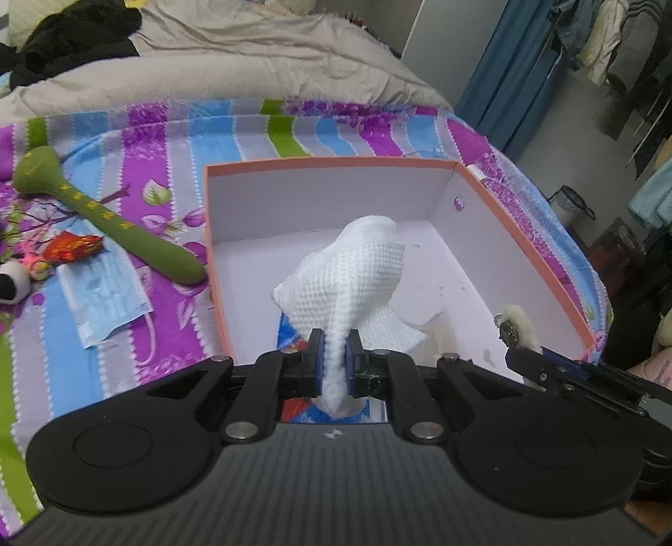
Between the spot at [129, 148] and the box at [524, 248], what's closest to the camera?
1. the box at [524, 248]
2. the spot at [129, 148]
1
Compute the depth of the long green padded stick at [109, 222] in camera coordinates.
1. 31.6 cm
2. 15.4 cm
1
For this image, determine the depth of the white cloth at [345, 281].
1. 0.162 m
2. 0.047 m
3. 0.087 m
1
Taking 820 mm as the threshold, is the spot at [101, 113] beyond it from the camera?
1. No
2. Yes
1
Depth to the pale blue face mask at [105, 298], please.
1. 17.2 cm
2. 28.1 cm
2
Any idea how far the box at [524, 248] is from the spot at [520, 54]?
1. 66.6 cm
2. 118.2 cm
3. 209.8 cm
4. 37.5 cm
3
